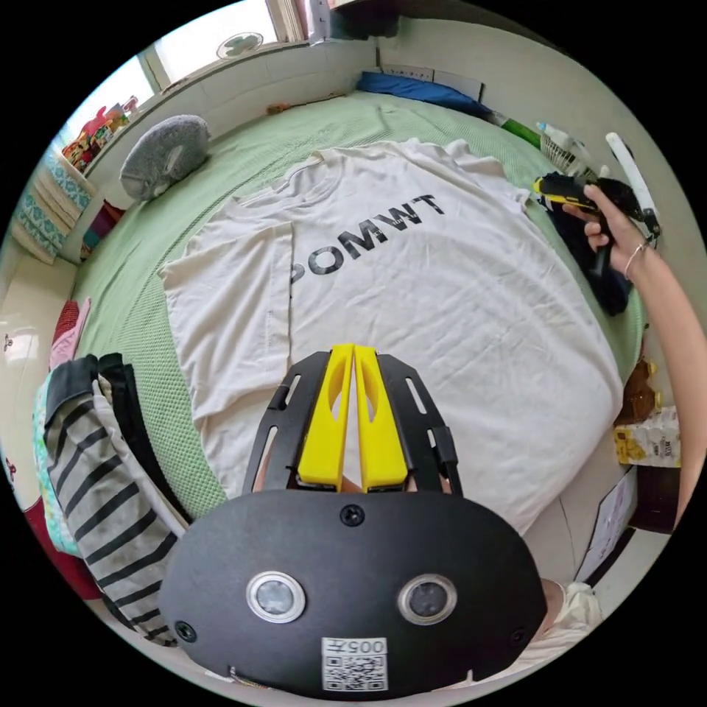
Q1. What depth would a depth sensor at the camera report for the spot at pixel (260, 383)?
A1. 20.0 centimeters.

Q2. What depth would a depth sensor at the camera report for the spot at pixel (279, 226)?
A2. 23.2 centimeters.

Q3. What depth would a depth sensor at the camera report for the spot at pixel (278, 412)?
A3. 7.9 centimeters.

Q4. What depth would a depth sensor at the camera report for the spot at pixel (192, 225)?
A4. 27.8 centimeters.

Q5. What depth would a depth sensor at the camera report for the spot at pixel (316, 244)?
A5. 22.4 centimeters.

